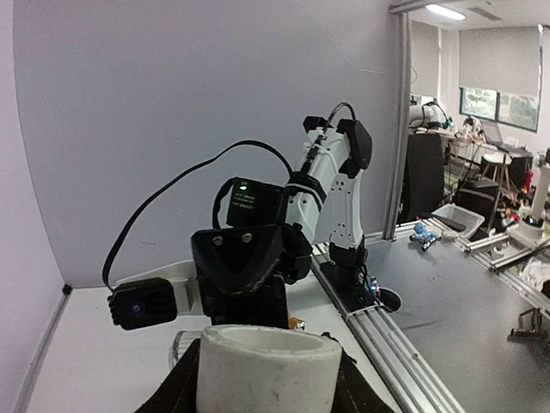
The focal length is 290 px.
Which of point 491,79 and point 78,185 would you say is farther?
point 491,79

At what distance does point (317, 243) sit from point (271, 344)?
823 mm

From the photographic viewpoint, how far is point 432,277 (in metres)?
0.717

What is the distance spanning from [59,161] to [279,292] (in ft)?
2.268

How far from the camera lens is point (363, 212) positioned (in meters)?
0.894

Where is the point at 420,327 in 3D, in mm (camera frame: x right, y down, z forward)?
(346, 285, 559)

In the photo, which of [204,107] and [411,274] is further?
[411,274]

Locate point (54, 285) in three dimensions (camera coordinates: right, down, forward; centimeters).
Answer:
(-61.3, 24.1, 66.4)

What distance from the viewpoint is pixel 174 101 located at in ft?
2.114

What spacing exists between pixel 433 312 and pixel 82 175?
0.936m

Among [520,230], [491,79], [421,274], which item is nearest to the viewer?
[421,274]

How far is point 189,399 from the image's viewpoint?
0.232 feet

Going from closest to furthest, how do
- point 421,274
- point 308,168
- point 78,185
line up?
point 308,168
point 78,185
point 421,274

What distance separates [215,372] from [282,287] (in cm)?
16.9

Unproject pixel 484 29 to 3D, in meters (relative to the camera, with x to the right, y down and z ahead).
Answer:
(3.863, -3.056, 3.596)

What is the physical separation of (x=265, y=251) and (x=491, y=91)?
5.844m

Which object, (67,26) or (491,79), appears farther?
(491,79)

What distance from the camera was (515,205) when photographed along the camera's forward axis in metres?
2.325

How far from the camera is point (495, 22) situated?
9.964 feet

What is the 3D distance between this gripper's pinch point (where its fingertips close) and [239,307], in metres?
0.141

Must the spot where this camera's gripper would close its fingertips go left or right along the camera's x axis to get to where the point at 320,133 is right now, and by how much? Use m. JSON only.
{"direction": "right", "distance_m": 0.082}

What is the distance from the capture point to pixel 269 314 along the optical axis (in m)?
0.229

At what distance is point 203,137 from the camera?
0.693 m

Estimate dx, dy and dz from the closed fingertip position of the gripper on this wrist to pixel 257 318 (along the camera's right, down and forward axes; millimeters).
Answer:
(-9, 46, 136)

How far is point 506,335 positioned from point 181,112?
0.946m

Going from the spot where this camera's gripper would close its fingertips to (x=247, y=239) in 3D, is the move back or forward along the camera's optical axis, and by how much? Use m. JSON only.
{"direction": "forward", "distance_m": 0.123}

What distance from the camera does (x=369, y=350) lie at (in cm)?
52.5
